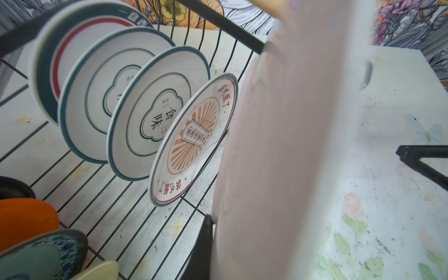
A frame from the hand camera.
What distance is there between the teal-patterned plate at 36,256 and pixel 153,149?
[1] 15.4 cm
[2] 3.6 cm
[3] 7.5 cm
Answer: 1
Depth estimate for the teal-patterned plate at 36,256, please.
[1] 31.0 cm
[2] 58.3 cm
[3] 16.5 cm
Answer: 3
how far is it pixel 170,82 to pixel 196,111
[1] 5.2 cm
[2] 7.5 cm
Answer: 1
